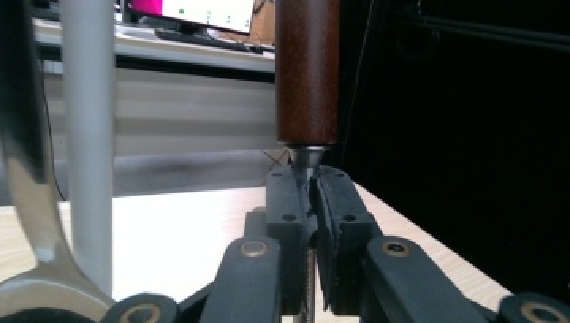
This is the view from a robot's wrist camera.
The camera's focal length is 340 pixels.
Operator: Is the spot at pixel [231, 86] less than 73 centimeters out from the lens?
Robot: Nope.
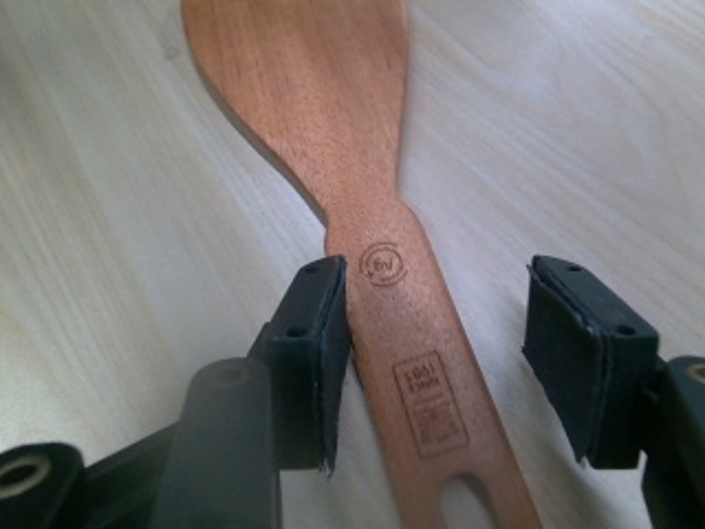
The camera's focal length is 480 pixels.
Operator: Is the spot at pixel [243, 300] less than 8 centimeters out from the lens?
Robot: Nope.
